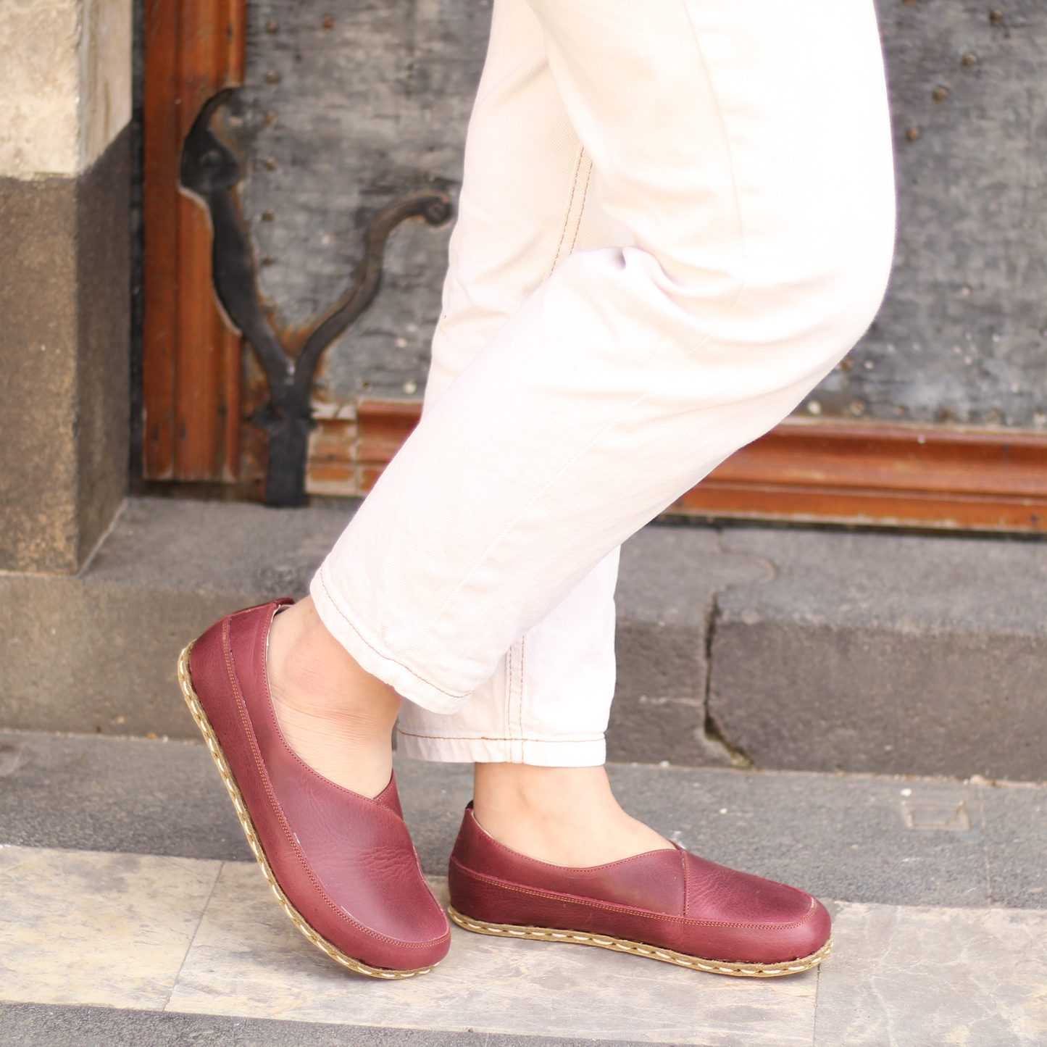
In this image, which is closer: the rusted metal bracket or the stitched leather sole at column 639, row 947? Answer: stitched leather sole
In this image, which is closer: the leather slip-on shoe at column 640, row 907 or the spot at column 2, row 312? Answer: leather slip-on shoe at column 640, row 907
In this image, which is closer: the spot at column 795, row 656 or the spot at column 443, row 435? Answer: spot at column 443, row 435
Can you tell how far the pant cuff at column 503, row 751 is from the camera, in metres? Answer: 1.33
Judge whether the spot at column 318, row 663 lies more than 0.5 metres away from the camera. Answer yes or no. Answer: yes
